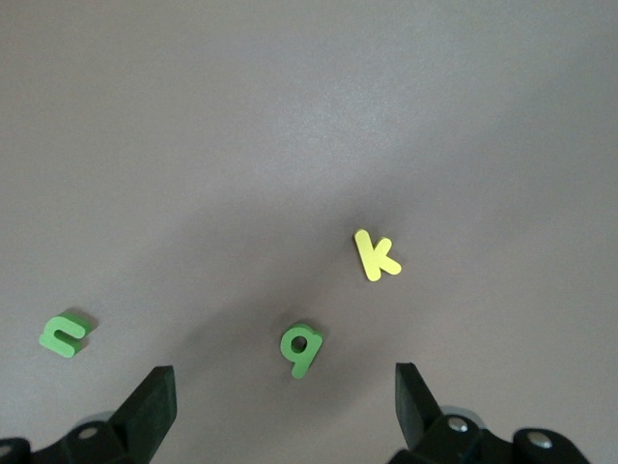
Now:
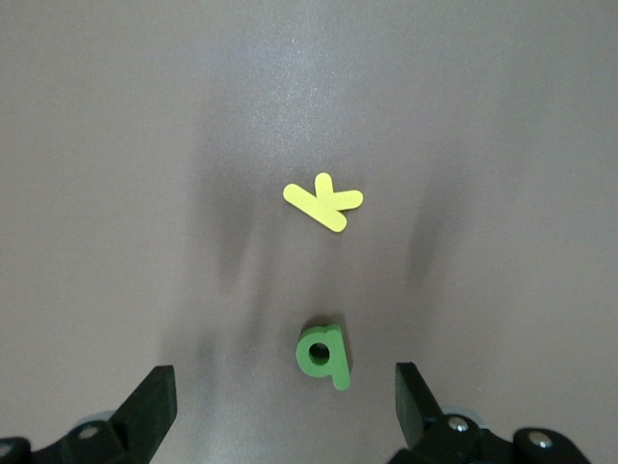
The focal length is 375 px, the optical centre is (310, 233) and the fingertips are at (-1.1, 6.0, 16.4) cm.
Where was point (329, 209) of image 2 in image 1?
[375, 263]
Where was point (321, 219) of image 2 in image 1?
[366, 265]
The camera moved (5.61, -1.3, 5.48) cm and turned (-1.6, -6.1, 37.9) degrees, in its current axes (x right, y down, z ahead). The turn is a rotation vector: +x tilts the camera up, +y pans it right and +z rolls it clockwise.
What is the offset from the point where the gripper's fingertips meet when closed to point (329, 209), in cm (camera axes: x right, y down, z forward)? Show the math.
Match in image 1: (375, 263)
Lens distortion: small
With the camera's turn undone = (375, 263) rotated by (1.6, 6.1, -37.9) degrees = (416, 194)
Disparity in x = 416 - 329 = 87 px
Pixels from centre = 416 - 310 = 106 px
Depth = (focal length * move right - pixels from centre * move ahead) / disparity = (375 * 5.61 - 106 * 5.48) / 87 = (2103.75 - 580.88) / 87 = 1522.87 / 87 = 17.5 cm
Right of the camera = (x - centre x) * depth / focal length = (329 - 310) * 17.5 / 375 = 0.9 cm
Down from the camera = (y - centre y) * depth / focal length = (209 - 233) * 17.5 / 375 = -1.1 cm
Offset = (right, down, depth) - fingertips = (0.9, -1.1, 17.5) - (-1.1, 6.0, 16.4) = (2.0, -7.1, 1.1) cm
Between the fingers? no
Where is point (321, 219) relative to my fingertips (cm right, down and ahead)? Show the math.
Match in image 1: (366, 265)
Lens distortion: small
With the camera's turn undone = (366, 265) rotated by (1.6, 6.1, -37.9) degrees = (409, 201)
Disparity in x = 409 - 321 = 88 px
Pixels from centre = 409 - 310 = 99 px
Depth = (focal length * move right - pixels from centre * move ahead) / disparity = (375 * 5.61 - 99 * 5.48) / 88 = (2103.75 - 542.52) / 88 = 1561.23 / 88 = 17.7 cm
Right of the camera = (x - centre x) * depth / focal length = (321 - 310) * 17.7 / 375 = 0.5 cm
Down from the camera = (y - centre y) * depth / focal length = (219 - 233) * 17.7 / 375 = -0.7 cm
Offset = (right, down, depth) - fingertips = (0.5, -0.7, 17.7) - (-1.1, 6.0, 16.4) = (1.6, -6.7, 1.3) cm
Between the fingers? no
